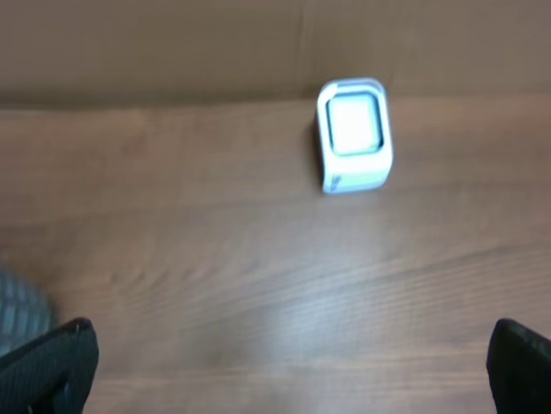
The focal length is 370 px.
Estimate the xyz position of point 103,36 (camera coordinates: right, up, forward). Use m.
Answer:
(-0.217, 0.216, 0.477)

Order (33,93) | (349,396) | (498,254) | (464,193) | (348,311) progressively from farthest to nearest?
(33,93) > (464,193) > (498,254) > (348,311) > (349,396)

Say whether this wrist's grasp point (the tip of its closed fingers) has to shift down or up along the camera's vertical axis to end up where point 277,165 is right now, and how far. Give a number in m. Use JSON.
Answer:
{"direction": "up", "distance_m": 0.095}

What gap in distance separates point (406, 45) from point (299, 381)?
459 millimetres

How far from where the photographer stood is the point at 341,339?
0.45 meters

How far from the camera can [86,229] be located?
503 millimetres

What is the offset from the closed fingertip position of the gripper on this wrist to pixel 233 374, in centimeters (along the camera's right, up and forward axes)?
(-5.1, -16.2, 34.3)

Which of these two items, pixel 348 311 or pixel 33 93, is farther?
pixel 33 93

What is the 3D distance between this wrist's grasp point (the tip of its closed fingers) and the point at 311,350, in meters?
0.38

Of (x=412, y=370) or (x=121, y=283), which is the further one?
(x=121, y=283)

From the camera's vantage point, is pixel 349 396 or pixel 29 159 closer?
pixel 349 396

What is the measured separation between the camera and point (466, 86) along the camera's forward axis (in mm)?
592

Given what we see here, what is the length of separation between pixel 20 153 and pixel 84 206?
135mm

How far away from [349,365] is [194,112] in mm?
419

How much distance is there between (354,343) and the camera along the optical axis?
1.483ft

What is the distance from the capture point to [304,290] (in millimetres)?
476

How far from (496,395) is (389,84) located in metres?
0.56

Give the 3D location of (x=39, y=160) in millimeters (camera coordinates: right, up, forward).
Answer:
(-338, 67, 541)

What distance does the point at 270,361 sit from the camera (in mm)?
443

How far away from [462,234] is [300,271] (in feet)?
0.76

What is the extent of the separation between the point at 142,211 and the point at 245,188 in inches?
5.62

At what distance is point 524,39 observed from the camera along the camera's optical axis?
50.2 cm

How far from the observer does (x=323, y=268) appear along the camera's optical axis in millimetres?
487

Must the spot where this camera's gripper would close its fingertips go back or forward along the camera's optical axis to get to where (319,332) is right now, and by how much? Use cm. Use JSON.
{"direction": "forward", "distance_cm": 36.1}

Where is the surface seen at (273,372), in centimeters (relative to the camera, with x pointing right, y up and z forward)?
(-0.2, -19.5, 43.9)

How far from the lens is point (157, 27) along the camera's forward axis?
46.6 centimetres

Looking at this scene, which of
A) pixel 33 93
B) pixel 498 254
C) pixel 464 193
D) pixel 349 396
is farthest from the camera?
pixel 33 93
